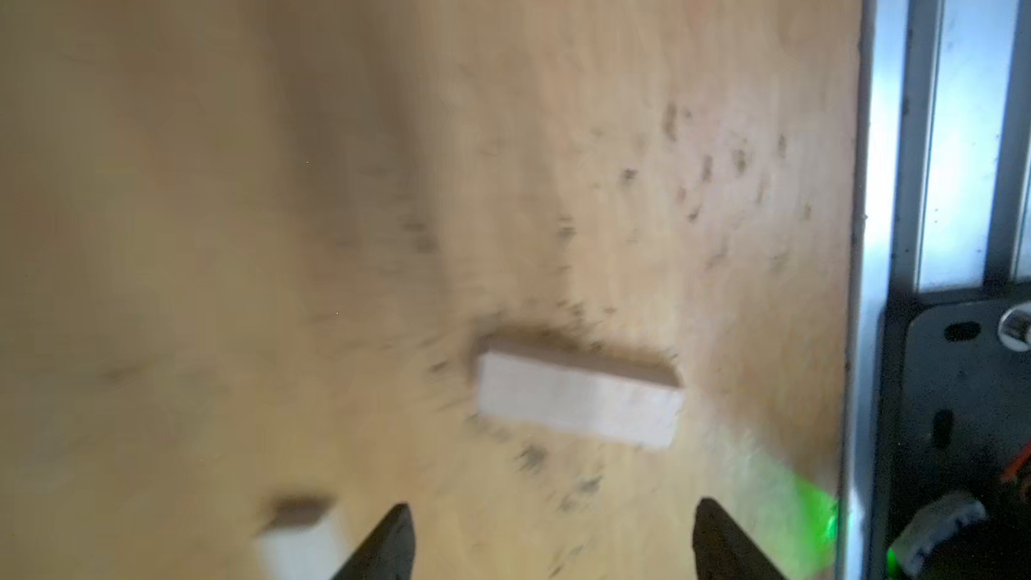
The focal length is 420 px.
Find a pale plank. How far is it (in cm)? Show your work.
Position in the image: (576, 398)
Edge pixels: (477, 373), (678, 412)
Span in the image = √((678 − 477)² + (412 − 373)²) = 205 px
Physical span ≈ 7.3 cm
Depth = focal length × physical span ÷ span in the image = 420 × 7.3 ÷ 205 = 15.0 cm
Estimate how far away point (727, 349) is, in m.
0.156
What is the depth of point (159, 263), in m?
0.165
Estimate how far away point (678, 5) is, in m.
0.127
